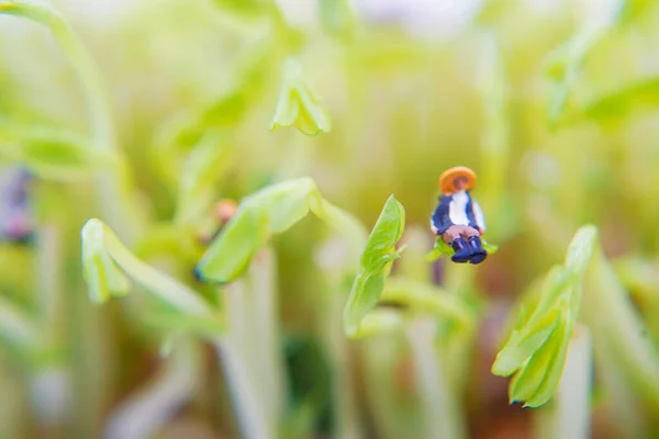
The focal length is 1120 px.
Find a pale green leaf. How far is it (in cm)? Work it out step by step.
Location: (375, 265)
Opposite edges: (348, 336), (398, 202)
Size in pixels = sqrt((398 - 348)^2 + (336 - 202)^2) = 143 px
Physical size: about 1.8 cm
Depth = focal length * physical size / size in pixels = 1120 * 1.8 / 143 = 14.1 cm
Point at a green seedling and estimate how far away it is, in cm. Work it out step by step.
Location: (270, 222)
Opposite edges: (196, 270), (327, 202)
Size in pixels = sqrt((327 - 196)^2 + (270 - 202)^2) = 148 px
Physical size: about 2.0 cm
Depth = focal length * physical size / size in pixels = 1120 * 2.0 / 148 = 15.1 cm
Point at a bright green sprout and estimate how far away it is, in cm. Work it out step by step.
Location: (549, 325)
Opposite edges: (512, 402), (593, 226)
Size in pixels = sqrt((593 - 512)^2 + (402 - 226)^2) = 194 px
Physical size: about 2.6 cm
Depth = focal length * physical size / size in pixels = 1120 * 2.6 / 194 = 15.0 cm
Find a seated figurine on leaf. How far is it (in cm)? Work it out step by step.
Location: (459, 216)
Opposite edges: (451, 168), (467, 261)
Size in pixels = sqrt((467 - 451)^2 + (261 - 168)^2) = 94 px
Physical size: about 1.2 cm
Depth = focal length * physical size / size in pixels = 1120 * 1.2 / 94 = 14.3 cm
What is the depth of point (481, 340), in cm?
20.3
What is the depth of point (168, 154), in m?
0.194
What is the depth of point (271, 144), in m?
0.223
